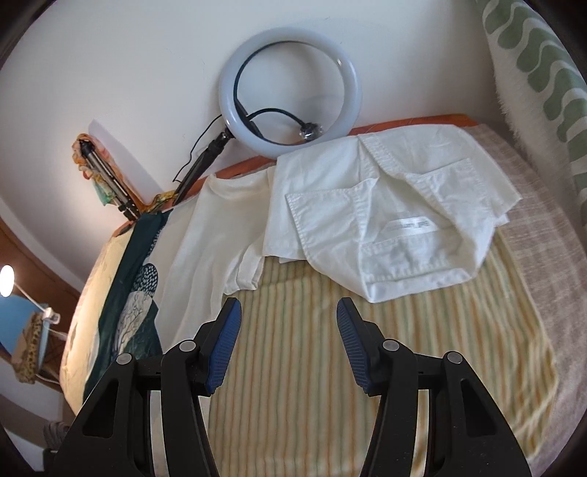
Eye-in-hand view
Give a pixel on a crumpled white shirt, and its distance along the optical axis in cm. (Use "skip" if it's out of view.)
(385, 220), 18.4 centimetres
